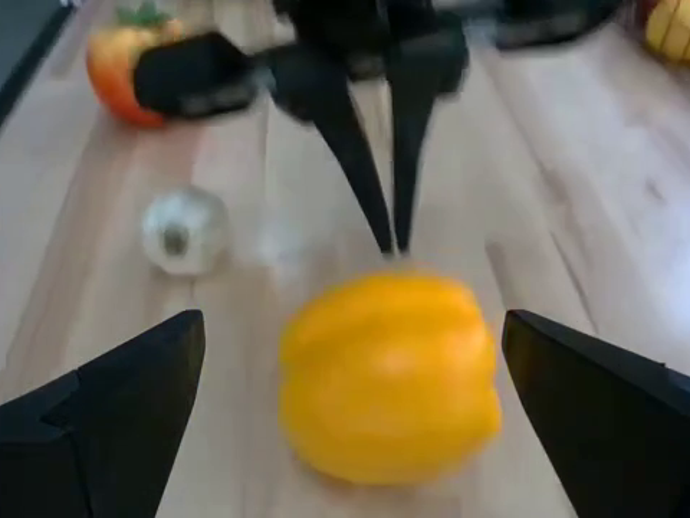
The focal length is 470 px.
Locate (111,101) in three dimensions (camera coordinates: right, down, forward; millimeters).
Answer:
(-154, -104, 300)

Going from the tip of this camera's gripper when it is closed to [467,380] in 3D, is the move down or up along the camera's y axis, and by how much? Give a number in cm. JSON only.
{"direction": "down", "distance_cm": 2.2}

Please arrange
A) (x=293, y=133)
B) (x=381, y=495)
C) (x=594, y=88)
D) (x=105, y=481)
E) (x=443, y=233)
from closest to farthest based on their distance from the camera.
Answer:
1. (x=105, y=481)
2. (x=381, y=495)
3. (x=443, y=233)
4. (x=293, y=133)
5. (x=594, y=88)

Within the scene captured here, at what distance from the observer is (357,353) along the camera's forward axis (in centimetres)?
15.7

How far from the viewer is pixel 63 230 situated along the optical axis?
10.36 inches

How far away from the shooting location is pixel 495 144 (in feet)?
1.114

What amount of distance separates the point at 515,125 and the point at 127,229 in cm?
28.1

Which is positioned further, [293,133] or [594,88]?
[594,88]

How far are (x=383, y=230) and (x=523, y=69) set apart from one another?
292 millimetres

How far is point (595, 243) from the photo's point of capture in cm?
28.7

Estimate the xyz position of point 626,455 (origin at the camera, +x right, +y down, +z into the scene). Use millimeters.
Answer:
(43, 30, 74)

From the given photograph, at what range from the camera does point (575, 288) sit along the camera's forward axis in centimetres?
26.5

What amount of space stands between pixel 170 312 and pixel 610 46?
45.2 centimetres

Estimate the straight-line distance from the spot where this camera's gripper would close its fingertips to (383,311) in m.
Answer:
0.056

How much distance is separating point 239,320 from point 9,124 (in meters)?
0.238

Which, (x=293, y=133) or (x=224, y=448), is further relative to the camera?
(x=293, y=133)

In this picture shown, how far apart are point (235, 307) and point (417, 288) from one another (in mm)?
110

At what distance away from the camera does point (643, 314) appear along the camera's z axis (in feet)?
0.844

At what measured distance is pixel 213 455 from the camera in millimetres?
196

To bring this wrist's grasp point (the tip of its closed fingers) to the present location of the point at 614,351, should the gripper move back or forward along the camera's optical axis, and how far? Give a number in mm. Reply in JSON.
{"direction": "back", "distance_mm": 24}

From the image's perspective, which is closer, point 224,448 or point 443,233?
point 224,448

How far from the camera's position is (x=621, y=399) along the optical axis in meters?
0.075

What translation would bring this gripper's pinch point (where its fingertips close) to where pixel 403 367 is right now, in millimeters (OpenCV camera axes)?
(14, 18, 46)

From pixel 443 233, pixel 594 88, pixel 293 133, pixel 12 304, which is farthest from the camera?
pixel 594 88

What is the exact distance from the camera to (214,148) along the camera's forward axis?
316 mm

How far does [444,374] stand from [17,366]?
195 mm

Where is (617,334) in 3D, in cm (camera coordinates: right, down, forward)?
(14.1, 3.9, 24.8)
